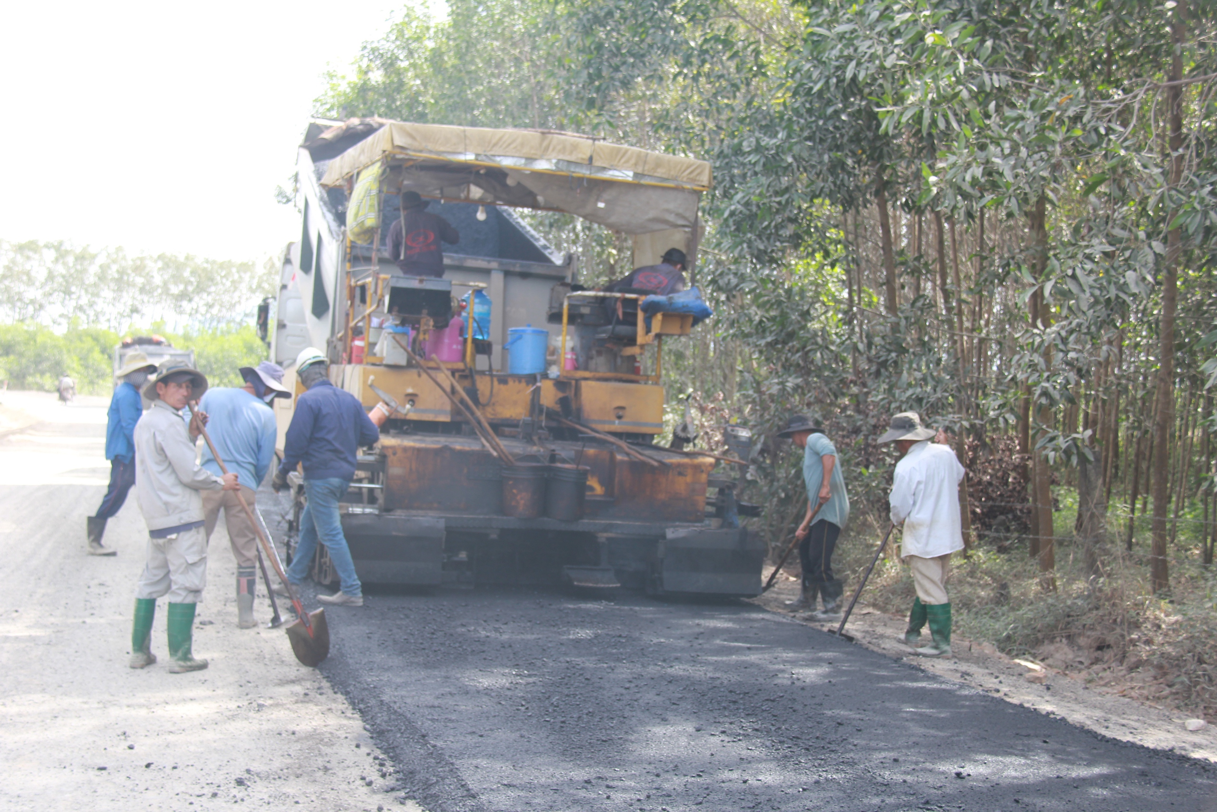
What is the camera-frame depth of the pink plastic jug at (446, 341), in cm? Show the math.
Edges: (454, 316), (454, 362)
True span parallel to the image plane ≈ 33.7 cm
Apparent span = 362 - 316 = 46 px
Focal length ≈ 1030 px
Distance = focal length × true span / apparent span = 1030 × 33.7 / 46 = 754.6 cm
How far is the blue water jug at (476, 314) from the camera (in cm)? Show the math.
Edges: (473, 289), (484, 340)
True span parallel to the image plane ≈ 39.3 cm
Apparent span = √((484 - 473)² + (340 - 289)²) = 52 px
Distance = focal length × true span / apparent span = 1030 × 39.3 / 52 = 778.4 cm
